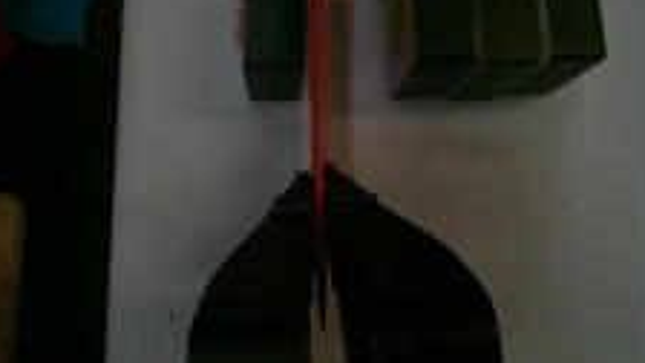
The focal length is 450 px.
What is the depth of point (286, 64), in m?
0.122
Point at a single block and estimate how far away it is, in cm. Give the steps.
Location: (274, 15)
Edges: (246, 12), (307, 14)
Apparent size = sqrt((307 - 246)^2 + (14 - 12)^2) = 61 px
True size ≈ 1.7 cm
Depth = focal length * true size / apparent size = 450 * 1.7 / 61 = 12.5 cm
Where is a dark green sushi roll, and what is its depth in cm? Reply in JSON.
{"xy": [496, 10], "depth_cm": 12.3}
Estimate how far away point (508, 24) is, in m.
0.122
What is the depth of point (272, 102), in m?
0.152
